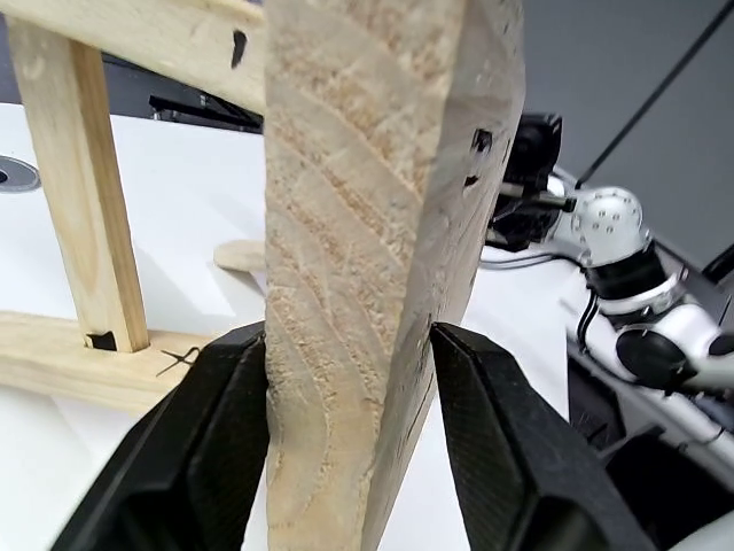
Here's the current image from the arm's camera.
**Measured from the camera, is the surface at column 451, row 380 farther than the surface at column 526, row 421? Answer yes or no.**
Yes

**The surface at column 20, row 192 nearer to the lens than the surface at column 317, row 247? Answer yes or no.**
No

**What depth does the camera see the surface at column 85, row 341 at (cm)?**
17.7 centimeters

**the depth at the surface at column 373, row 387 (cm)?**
7.2 centimeters

